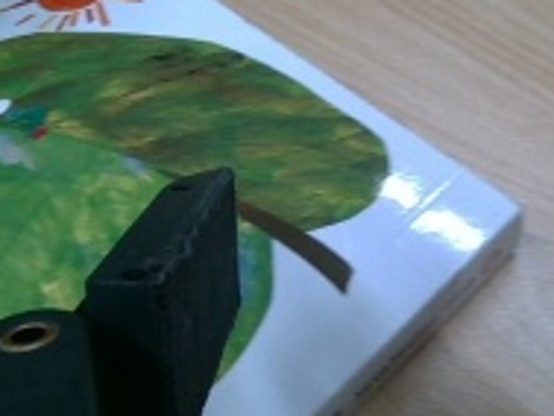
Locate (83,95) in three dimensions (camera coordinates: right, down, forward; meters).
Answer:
(-0.050, -0.030, 0.174)

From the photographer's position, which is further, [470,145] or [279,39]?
[279,39]

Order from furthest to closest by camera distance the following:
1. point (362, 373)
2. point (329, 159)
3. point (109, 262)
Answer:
point (329, 159) > point (362, 373) > point (109, 262)

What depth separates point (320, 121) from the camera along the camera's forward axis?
0.15 meters

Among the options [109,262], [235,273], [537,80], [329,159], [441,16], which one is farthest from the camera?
[441,16]

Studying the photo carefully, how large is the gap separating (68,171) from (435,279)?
9.1 cm

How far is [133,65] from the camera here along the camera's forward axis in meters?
0.18

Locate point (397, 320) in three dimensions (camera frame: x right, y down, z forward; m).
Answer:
(0.023, 0.021, 0.120)

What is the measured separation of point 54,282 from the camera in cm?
14.2

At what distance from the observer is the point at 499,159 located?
153mm

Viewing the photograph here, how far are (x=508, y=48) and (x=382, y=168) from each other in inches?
2.55

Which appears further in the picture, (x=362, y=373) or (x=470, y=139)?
(x=470, y=139)

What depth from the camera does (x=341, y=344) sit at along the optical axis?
0.393 ft

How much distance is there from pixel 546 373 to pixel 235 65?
0.349 feet

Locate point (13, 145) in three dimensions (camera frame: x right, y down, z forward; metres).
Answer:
(-0.065, -0.016, 0.167)

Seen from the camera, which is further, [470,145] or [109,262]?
[470,145]

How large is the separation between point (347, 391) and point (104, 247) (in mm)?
62

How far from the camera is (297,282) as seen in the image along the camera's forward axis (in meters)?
0.13

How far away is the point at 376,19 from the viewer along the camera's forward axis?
7.45 inches

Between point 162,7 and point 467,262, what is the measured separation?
120mm

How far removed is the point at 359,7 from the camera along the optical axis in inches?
7.61

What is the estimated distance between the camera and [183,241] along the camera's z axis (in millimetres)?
78
